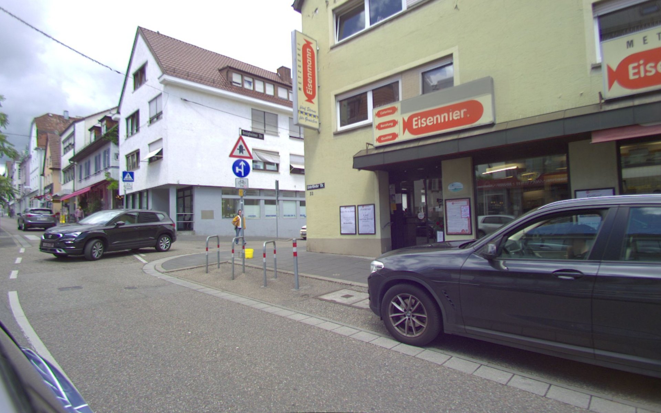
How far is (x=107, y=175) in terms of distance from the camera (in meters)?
28.2

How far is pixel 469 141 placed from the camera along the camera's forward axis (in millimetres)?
7344

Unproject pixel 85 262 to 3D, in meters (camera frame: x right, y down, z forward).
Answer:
(-7.36, 1.69, 10.52)

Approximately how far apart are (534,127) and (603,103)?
1.56m

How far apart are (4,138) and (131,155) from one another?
8.73m

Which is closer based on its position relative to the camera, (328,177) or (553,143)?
(553,143)

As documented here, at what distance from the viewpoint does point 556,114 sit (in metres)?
6.35

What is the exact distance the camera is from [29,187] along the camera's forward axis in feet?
206

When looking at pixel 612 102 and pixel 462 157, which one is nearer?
pixel 612 102

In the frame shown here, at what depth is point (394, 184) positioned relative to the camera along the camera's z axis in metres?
10.7

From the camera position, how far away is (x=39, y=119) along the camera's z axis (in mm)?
55791

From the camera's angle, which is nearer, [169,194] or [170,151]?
[170,151]

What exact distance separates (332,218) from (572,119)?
6804mm

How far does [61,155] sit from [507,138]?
5700 centimetres

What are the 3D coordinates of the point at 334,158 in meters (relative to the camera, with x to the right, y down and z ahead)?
(0.29, -1.49, 11.18)

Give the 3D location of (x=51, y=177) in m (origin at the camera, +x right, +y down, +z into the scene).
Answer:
(-37.19, -3.67, 46.68)

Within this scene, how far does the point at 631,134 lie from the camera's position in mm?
5645

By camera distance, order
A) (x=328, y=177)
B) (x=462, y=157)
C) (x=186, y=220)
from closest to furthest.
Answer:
(x=462, y=157), (x=328, y=177), (x=186, y=220)

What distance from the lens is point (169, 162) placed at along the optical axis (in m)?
19.7

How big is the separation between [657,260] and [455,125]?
210 inches

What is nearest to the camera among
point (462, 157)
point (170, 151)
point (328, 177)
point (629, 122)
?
point (629, 122)

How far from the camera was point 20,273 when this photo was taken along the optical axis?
8481 millimetres

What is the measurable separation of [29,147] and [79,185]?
35.2 meters
